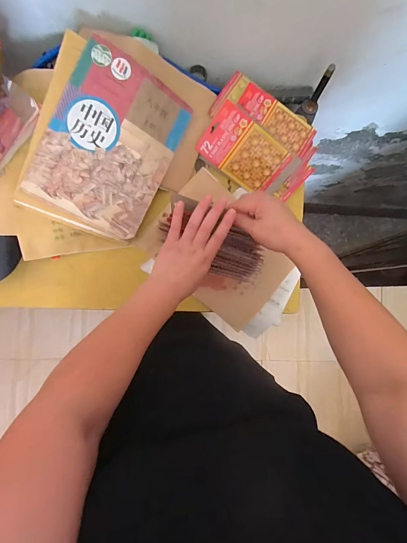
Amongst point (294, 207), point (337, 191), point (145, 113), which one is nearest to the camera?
point (145, 113)

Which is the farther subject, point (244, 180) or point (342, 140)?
point (342, 140)

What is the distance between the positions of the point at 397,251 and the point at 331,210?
47.8cm

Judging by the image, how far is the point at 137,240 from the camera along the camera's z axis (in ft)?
1.745

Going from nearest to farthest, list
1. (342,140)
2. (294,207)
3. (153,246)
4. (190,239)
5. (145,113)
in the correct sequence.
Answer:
(190,239) < (145,113) < (153,246) < (294,207) < (342,140)

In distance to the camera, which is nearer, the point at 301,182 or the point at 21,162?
the point at 21,162

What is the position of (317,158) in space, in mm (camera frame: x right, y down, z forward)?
(359, -356, 936)

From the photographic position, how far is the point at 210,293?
551 mm

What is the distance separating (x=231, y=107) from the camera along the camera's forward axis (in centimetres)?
51.0

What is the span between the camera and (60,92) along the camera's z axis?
1.456ft

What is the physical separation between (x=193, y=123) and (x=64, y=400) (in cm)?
47.6

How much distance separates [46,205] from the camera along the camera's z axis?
46.8cm

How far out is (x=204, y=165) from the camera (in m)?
0.566

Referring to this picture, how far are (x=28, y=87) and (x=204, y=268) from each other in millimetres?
389

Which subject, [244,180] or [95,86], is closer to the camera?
[95,86]

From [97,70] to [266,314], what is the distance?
490 millimetres

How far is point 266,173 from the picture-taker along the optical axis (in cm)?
55.1

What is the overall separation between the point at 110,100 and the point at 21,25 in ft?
0.696

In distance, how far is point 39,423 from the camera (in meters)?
0.229

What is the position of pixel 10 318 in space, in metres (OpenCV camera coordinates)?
(-0.762, 0.184, 1.171)

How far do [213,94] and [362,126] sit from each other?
1.429 ft

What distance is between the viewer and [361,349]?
0.330 m

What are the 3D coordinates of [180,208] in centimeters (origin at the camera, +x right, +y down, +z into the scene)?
(-3.2, -8.8, 41.4)
